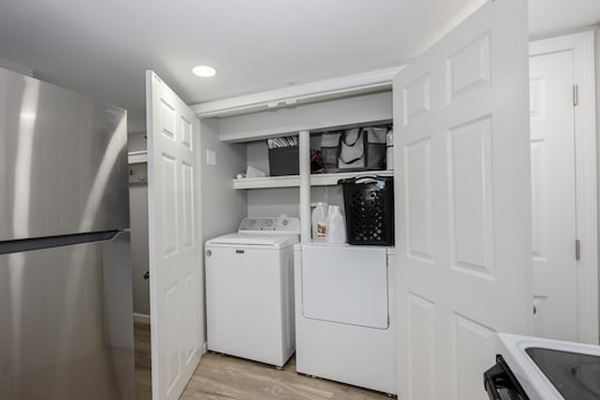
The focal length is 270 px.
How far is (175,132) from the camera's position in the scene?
1.76 meters

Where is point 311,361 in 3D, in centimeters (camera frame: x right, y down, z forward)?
(7, 120, 198)

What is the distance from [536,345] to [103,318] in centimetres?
158

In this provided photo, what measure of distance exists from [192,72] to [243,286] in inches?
63.8

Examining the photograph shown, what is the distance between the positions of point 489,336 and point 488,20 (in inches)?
47.3

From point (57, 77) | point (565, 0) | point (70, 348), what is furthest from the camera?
point (57, 77)

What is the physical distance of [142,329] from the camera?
278cm

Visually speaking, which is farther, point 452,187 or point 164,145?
point 164,145

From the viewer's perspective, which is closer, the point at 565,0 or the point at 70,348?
the point at 70,348

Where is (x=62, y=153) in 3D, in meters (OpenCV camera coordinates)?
(-0.93, -0.18, 0.97)

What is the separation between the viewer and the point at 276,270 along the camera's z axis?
6.77 feet

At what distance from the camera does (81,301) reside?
1.00m

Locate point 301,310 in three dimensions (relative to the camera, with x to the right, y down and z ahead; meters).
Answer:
(-0.01, 0.85, 2.04)

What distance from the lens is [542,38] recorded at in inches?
62.9

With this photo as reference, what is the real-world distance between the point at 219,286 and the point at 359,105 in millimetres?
1865

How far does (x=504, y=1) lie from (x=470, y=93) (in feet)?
0.98

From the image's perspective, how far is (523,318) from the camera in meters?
0.99

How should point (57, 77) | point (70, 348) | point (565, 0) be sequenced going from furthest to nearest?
1. point (57, 77)
2. point (565, 0)
3. point (70, 348)

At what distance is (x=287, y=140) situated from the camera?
8.25ft

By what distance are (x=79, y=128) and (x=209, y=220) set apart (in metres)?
1.39

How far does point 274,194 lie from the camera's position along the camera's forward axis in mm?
2839

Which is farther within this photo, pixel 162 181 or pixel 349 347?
pixel 349 347

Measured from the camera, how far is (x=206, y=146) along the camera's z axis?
7.58 ft
